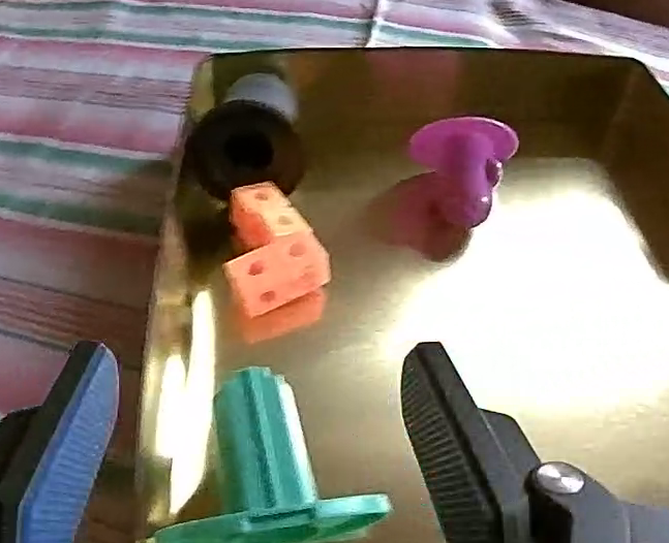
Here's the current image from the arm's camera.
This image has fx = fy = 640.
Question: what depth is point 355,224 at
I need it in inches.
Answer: 13.1 inches

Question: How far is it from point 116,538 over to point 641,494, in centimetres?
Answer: 21.6 centimetres

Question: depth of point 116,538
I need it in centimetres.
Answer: 22.1 centimetres

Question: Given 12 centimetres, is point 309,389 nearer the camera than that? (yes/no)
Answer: No

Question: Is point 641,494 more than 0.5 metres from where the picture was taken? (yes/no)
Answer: No

